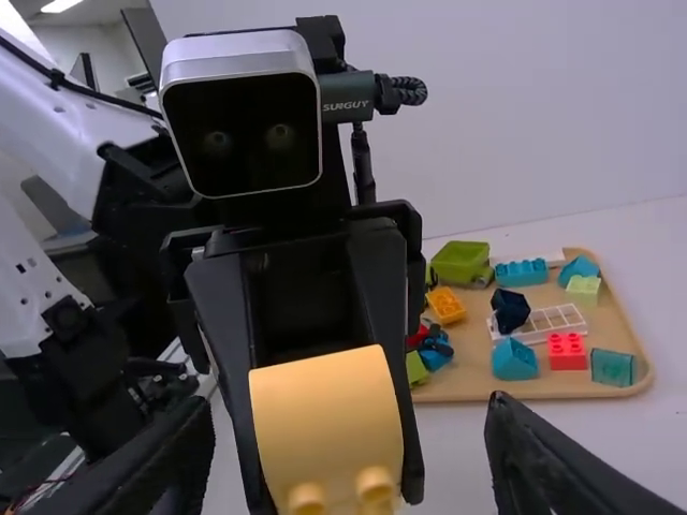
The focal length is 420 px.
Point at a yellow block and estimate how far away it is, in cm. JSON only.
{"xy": [325, 410], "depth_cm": 9.1}
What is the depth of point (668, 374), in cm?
37.2
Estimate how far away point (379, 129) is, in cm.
70.3
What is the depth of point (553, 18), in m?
0.57
